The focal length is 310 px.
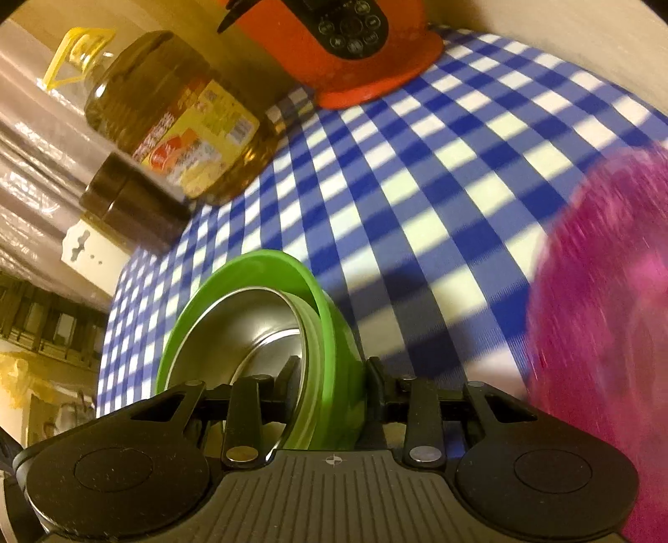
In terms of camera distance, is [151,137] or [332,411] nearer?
[332,411]

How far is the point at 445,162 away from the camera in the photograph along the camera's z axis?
0.728ft

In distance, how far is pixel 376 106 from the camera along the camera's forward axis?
313 millimetres

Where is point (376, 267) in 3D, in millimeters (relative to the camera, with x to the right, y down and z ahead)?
(31, -15, 218)

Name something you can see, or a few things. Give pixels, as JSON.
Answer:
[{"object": "pink bowl", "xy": [605, 334]}]

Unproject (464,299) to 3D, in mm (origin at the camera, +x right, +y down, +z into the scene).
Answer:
(76, 6, 171)

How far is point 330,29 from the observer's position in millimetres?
233

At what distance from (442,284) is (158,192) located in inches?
18.96

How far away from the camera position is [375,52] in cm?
25.8

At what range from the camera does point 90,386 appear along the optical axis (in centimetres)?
148.6

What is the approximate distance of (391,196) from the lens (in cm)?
24.1

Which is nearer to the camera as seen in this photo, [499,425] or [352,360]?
[499,425]

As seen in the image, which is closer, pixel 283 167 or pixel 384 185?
pixel 384 185

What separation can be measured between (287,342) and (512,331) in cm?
12.3

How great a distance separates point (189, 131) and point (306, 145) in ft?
0.486

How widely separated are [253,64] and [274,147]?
0.186 meters

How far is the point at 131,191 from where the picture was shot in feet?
1.345

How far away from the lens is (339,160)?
30.4cm
